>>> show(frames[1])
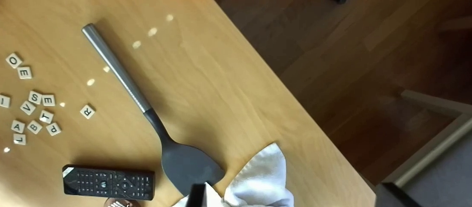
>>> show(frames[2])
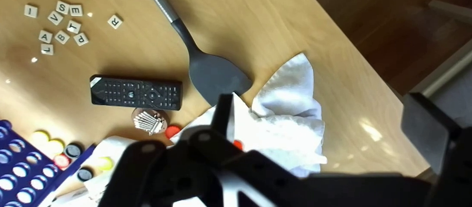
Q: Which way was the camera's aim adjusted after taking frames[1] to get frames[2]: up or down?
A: Down.
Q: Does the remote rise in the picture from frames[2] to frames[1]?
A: No.
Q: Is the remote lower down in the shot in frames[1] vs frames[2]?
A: Yes.
